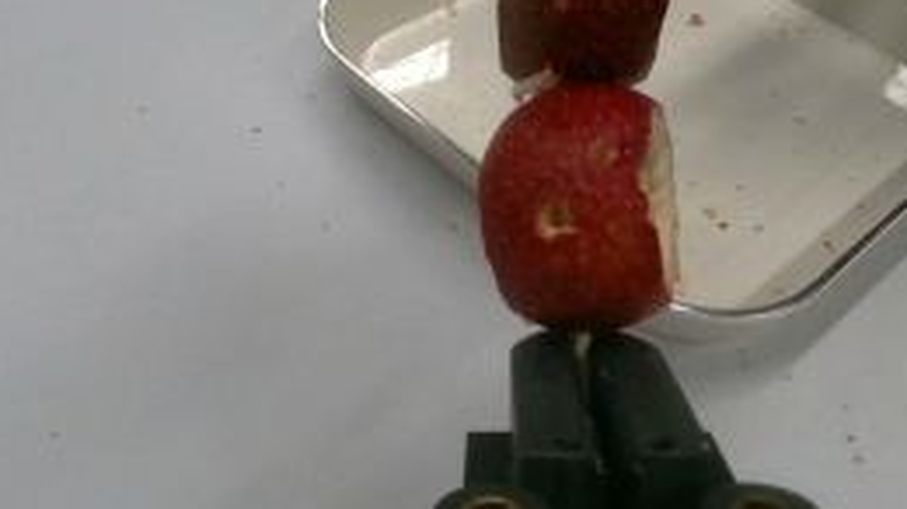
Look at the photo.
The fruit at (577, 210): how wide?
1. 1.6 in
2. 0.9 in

2.

